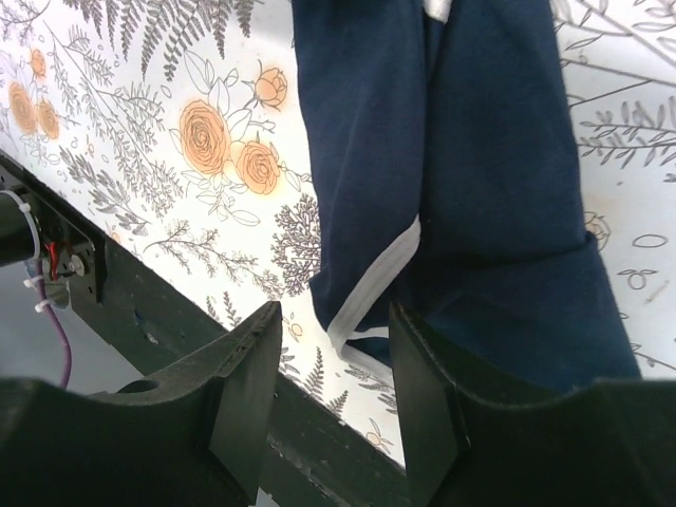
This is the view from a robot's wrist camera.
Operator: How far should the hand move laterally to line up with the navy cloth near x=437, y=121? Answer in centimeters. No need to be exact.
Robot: That's 3 cm to the right.
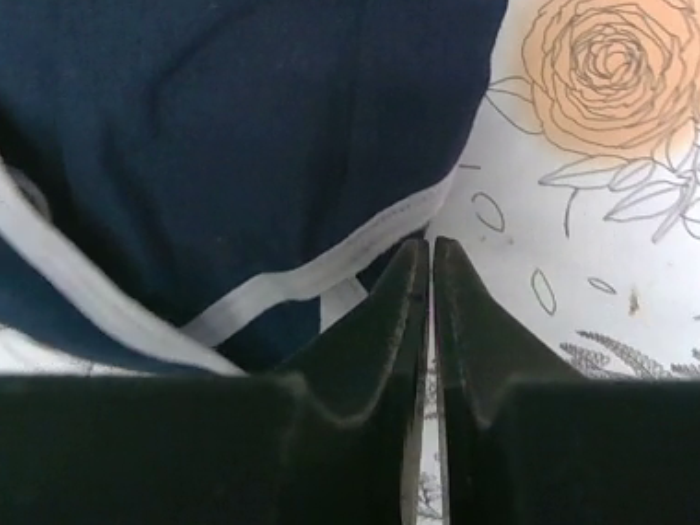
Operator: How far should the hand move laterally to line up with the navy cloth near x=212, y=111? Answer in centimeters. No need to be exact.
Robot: That's 4 cm to the left.
